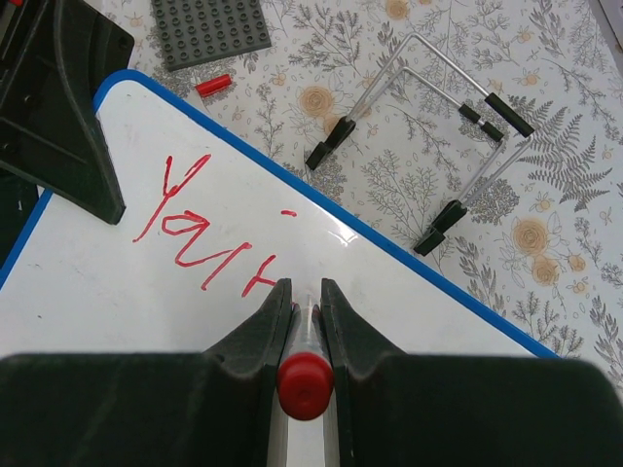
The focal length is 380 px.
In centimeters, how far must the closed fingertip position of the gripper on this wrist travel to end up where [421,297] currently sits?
7.7

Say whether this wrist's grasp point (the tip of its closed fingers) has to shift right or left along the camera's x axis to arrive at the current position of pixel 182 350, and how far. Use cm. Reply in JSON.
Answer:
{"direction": "left", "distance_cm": 7.2}

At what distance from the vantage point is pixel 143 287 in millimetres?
216

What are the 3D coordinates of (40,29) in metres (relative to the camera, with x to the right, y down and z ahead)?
(-0.142, -0.109, 0.198)

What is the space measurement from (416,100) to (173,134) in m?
0.332

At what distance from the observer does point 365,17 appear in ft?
1.540

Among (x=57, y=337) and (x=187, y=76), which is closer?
(x=57, y=337)

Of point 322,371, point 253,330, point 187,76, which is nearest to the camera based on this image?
point 322,371

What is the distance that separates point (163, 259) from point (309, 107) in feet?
0.979

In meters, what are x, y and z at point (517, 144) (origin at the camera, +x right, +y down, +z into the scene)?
(0.241, -0.109, 0.444)

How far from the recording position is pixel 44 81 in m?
0.210

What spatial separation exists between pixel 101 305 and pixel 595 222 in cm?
49.3

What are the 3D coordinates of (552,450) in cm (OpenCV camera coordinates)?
(1.9, 1.7, 3.0)

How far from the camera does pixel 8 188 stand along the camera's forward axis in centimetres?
43.3

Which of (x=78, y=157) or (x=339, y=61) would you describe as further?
(x=339, y=61)

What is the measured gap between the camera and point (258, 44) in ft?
1.490

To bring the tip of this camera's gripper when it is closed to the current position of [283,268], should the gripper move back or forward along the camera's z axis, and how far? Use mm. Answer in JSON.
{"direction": "forward", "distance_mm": 54}

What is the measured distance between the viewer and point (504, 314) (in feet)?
1.348

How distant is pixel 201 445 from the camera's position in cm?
4.0

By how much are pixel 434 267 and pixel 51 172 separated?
35.5cm

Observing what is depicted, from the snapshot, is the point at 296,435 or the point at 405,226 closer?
the point at 296,435

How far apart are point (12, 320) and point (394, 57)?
446mm

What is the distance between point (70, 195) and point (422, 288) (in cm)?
20.2

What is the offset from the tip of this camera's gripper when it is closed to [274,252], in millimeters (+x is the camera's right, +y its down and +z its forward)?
(-18, -11, 55)

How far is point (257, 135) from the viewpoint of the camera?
443 mm

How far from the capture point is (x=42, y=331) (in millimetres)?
225

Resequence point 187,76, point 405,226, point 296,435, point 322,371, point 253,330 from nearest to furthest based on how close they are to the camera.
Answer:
1. point 322,371
2. point 253,330
3. point 296,435
4. point 405,226
5. point 187,76
